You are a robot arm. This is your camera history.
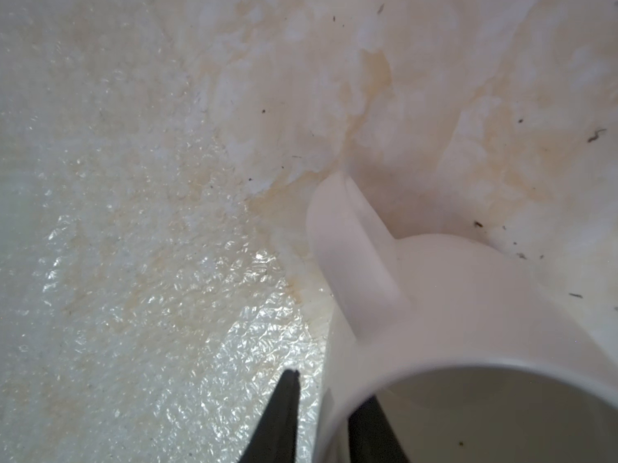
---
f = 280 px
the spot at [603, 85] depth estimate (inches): 4.2
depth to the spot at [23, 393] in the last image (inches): 9.4
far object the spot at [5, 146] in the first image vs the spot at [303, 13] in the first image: spot at [5, 146] in the first image
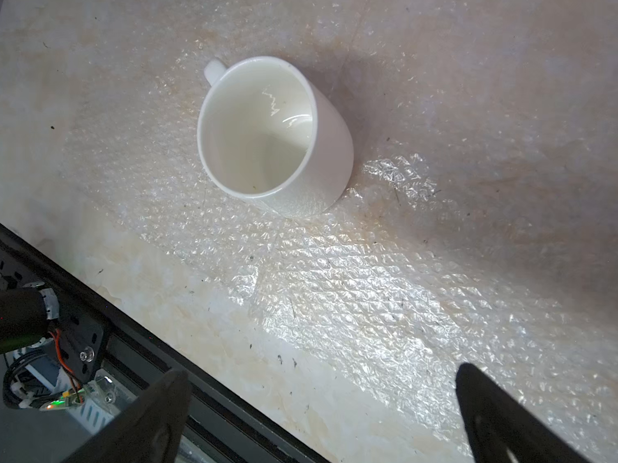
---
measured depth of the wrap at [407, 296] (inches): 8.6
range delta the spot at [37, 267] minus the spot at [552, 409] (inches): 7.3
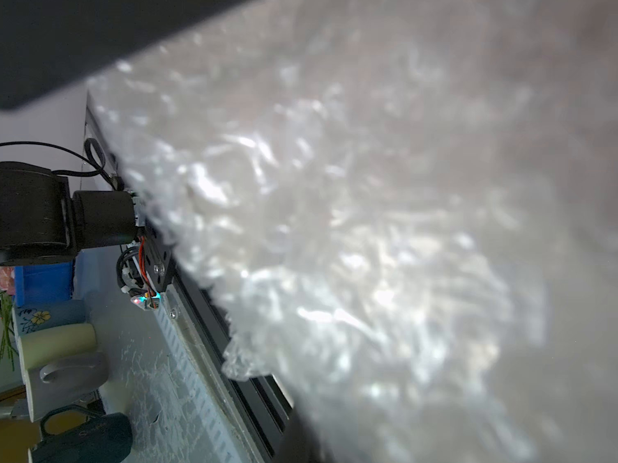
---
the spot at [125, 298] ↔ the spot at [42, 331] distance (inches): 10.6
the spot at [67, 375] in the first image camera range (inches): 8.7
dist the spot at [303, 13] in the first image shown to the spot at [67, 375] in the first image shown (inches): 11.2
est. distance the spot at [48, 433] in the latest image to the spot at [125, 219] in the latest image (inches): 14.3
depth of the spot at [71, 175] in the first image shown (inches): 7.6
